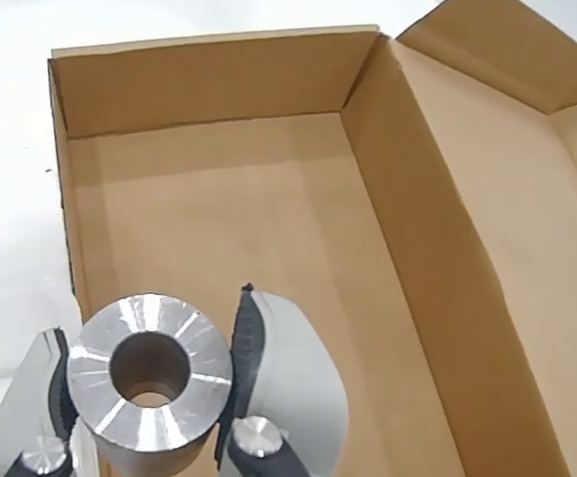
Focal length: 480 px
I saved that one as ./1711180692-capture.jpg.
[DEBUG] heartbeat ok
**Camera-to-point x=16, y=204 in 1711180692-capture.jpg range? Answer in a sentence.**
Point x=16, y=204 in 1711180692-capture.jpg has a depth from the camera of 28.9 centimeters.

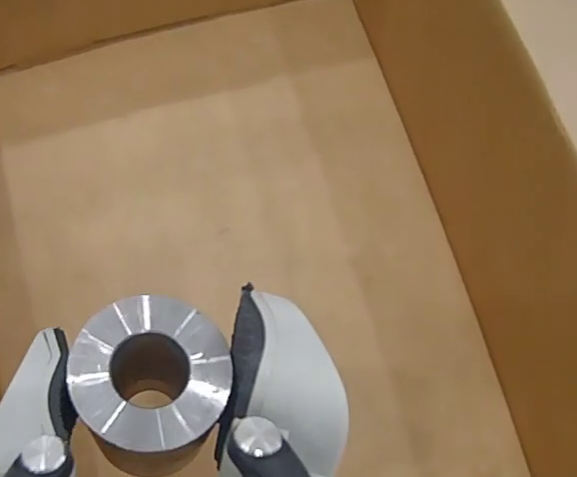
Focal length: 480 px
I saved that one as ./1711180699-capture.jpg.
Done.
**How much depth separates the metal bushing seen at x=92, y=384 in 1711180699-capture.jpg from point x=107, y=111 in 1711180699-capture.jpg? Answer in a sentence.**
Along the optical axis, point x=107, y=111 in 1711180699-capture.jpg is offset behind the metal bushing seen at x=92, y=384 in 1711180699-capture.jpg by 11.9 centimeters.

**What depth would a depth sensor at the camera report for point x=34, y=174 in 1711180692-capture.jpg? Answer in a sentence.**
The estimated depth of point x=34, y=174 in 1711180692-capture.jpg from the camera is 30.3 centimeters.

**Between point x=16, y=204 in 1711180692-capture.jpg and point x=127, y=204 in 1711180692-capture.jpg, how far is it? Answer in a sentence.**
A string stretched from point x=127, y=204 in 1711180692-capture.jpg to point x=16, y=204 in 1711180692-capture.jpg would measure 7.3 centimeters.

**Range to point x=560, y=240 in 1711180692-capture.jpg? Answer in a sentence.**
The camera sees point x=560, y=240 in 1711180692-capture.jpg at a depth of 33.8 centimeters.

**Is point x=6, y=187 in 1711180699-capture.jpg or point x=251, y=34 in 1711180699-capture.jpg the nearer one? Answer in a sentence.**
Of point x=6, y=187 in 1711180699-capture.jpg and point x=251, y=34 in 1711180699-capture.jpg, the shallower in depth is point x=6, y=187 in 1711180699-capture.jpg.

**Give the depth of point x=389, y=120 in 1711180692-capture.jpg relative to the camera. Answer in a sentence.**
Seen from the camera, point x=389, y=120 in 1711180692-capture.jpg lies at a depth of 33.4 centimeters.

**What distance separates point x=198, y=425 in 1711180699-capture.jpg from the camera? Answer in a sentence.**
Point x=198, y=425 in 1711180699-capture.jpg is at a depth of 9.8 centimeters.

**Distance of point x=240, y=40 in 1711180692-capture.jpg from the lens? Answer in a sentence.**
Point x=240, y=40 in 1711180692-capture.jpg is at a depth of 30.3 centimeters.

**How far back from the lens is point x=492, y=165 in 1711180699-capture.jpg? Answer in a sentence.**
In camera coordinates, point x=492, y=165 in 1711180699-capture.jpg has a depth of 19.7 centimeters.

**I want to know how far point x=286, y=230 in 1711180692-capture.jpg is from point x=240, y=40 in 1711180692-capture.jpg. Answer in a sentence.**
Measured in 3D, the distance from point x=286, y=230 in 1711180692-capture.jpg to point x=240, y=40 in 1711180692-capture.jpg is 11.6 centimeters.

